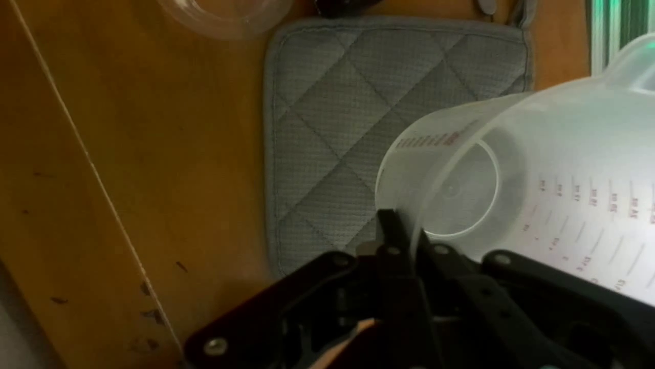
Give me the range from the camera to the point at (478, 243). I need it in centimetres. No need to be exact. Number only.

22

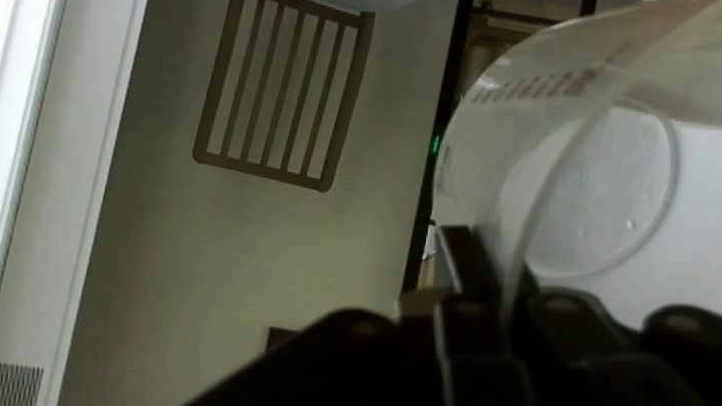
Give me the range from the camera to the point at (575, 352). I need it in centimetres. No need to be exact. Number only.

12

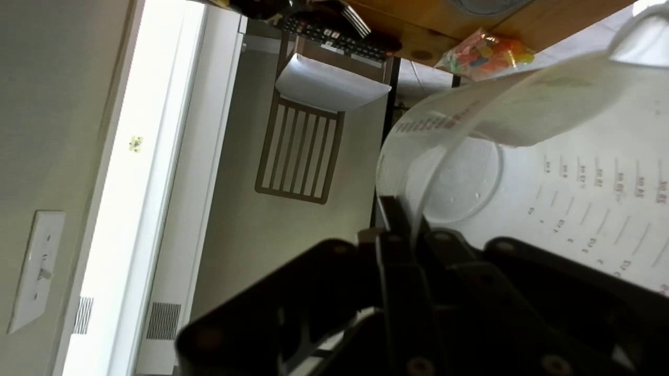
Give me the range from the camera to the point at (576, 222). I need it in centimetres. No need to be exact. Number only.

20

